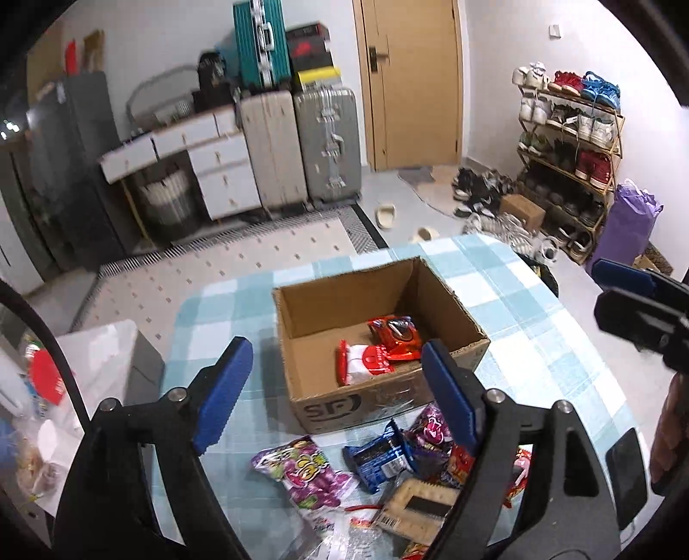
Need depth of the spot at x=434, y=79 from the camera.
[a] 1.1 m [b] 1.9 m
b
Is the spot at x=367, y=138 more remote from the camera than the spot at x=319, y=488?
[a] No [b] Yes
b
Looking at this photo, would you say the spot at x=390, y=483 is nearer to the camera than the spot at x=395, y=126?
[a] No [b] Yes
b
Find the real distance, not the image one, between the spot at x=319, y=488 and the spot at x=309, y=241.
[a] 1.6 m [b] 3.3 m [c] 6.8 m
a
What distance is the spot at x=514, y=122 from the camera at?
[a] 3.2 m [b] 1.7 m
b
